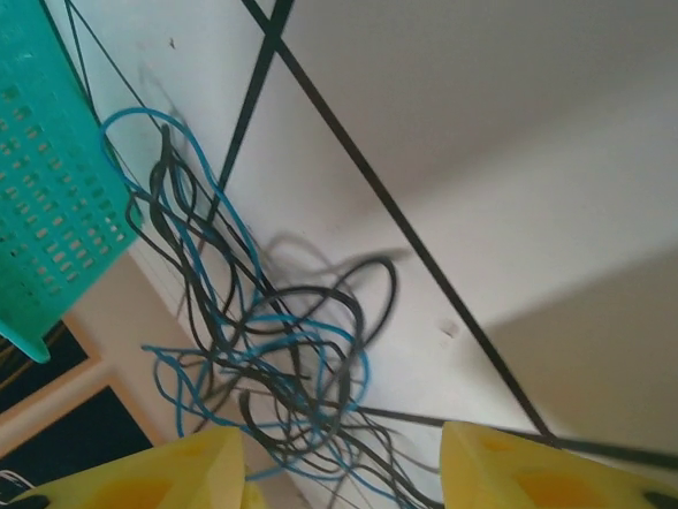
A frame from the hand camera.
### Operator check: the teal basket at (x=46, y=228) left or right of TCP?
Left

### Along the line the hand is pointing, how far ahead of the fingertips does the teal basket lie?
About 16.9 centimeters

